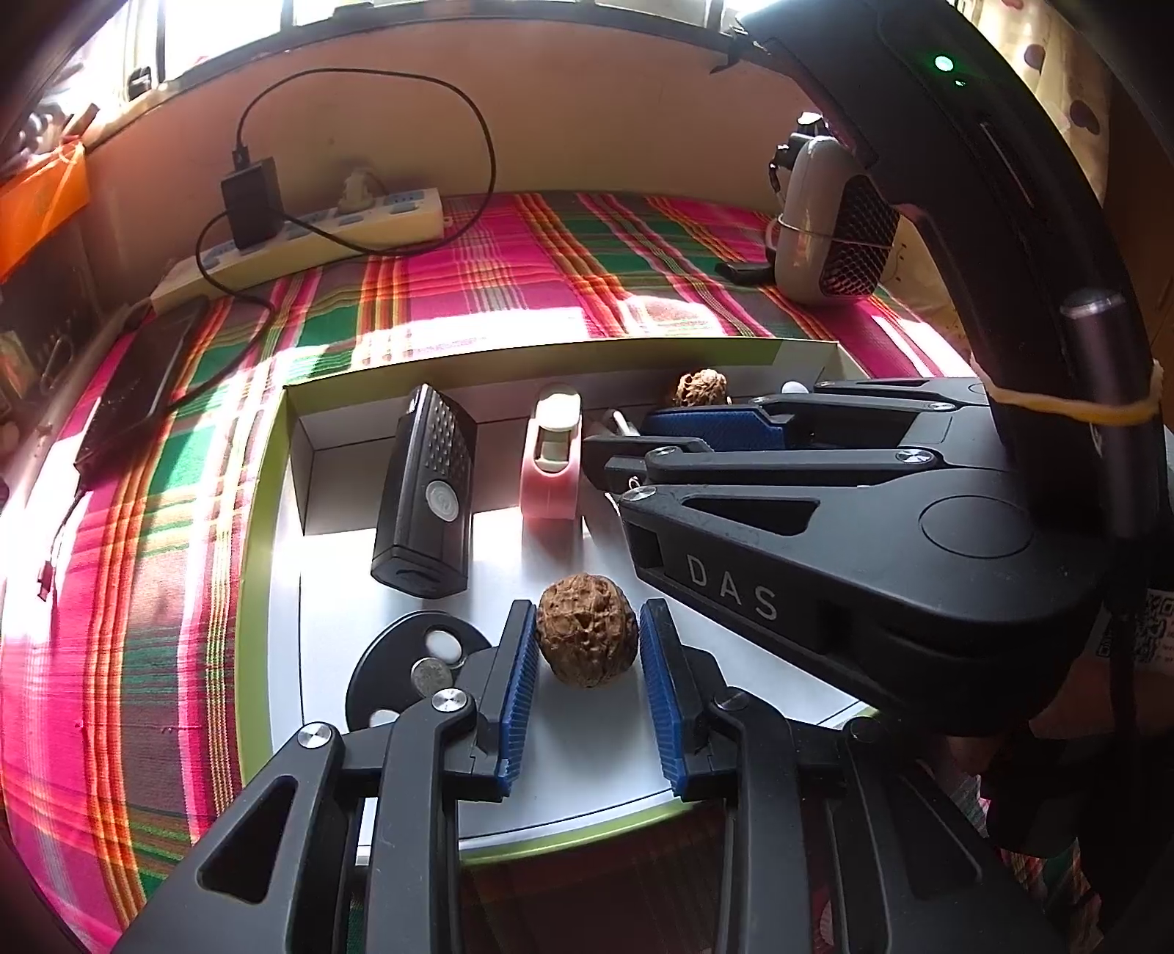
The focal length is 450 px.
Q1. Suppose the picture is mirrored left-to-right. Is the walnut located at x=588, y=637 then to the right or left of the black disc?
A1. left

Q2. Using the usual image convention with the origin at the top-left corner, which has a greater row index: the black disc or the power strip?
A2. the black disc

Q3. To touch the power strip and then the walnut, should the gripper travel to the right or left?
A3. right

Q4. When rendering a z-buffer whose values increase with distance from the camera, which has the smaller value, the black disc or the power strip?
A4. the black disc

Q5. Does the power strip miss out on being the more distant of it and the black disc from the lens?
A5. no

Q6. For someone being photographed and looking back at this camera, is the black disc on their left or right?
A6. right

